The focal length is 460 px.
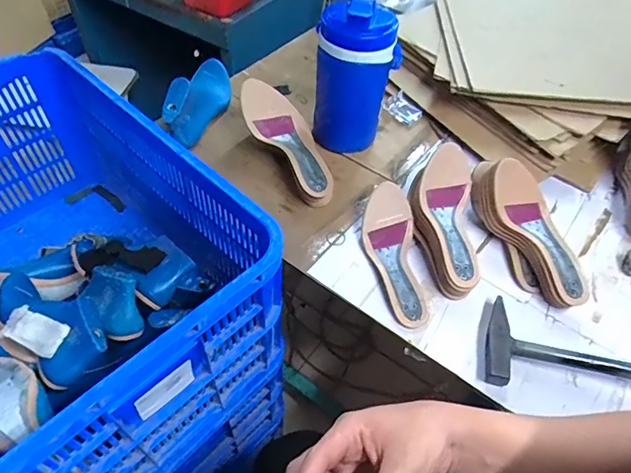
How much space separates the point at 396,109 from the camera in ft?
3.11

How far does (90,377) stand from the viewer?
0.66m

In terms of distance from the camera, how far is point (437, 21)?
3.551ft

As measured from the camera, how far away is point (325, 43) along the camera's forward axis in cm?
73.1

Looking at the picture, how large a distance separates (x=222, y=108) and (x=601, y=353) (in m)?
0.77

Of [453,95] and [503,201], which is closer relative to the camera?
[503,201]

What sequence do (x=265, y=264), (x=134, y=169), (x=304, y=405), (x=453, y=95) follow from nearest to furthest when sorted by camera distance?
(x=265, y=264) < (x=134, y=169) < (x=453, y=95) < (x=304, y=405)

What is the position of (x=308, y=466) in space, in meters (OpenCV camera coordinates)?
(-0.005, 0.165, 0.329)

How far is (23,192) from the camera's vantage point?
91.0cm

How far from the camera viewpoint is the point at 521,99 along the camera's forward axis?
0.83 m

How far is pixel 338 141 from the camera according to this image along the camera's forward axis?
0.86 metres

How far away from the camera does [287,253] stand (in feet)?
2.29

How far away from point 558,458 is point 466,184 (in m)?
0.44

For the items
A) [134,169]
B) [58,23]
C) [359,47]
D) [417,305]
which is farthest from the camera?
[58,23]

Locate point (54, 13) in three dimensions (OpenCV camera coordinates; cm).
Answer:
(-135.2, -115.7, 237.1)

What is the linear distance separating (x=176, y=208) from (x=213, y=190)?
0.569ft

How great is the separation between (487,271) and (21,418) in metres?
0.67

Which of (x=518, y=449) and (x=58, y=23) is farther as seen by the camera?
(x=58, y=23)

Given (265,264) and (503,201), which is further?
(503,201)

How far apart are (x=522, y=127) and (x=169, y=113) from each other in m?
0.63

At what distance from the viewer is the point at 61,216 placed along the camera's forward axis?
3.155 feet

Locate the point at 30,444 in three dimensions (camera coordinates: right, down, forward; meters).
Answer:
(-0.249, 0.182, 0.400)

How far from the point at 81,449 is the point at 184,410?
17.0 cm
